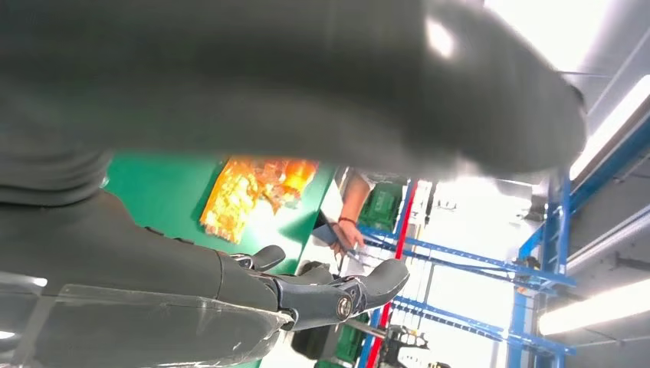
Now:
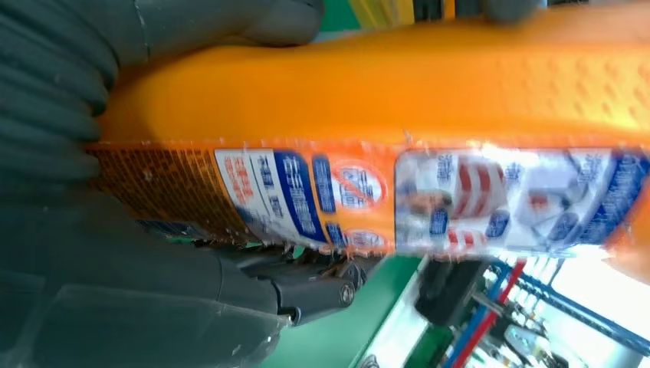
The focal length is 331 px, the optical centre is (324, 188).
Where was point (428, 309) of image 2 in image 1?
[303, 345]
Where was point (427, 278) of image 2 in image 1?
hidden
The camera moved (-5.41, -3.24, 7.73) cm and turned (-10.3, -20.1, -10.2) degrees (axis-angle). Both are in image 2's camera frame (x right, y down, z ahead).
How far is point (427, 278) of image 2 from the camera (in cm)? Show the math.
Same point in image 1: hidden, so can't triangulate
Depth ≈ 72.6 cm
